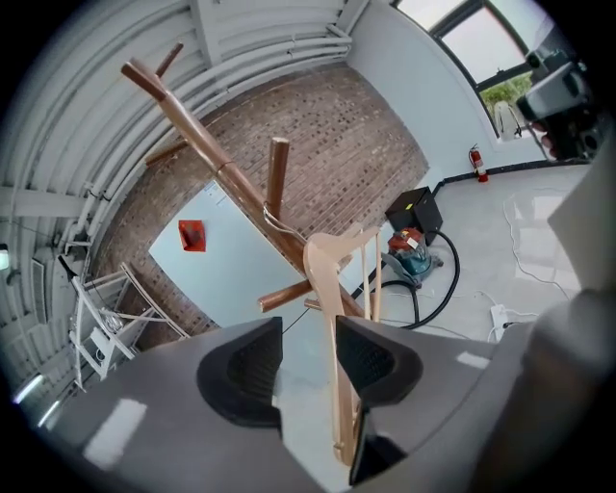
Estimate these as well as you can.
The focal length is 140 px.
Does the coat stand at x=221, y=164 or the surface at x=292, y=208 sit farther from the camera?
The surface at x=292, y=208

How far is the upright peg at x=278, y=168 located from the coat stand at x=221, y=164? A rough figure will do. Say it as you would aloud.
Nine centimetres

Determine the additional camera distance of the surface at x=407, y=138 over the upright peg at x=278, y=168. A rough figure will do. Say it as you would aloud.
One hundred fifty-one centimetres

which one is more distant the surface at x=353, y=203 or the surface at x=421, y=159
The surface at x=421, y=159

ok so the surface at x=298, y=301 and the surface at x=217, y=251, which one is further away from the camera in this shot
The surface at x=298, y=301

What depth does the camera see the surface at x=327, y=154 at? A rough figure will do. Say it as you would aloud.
One hundred thirty-six centimetres

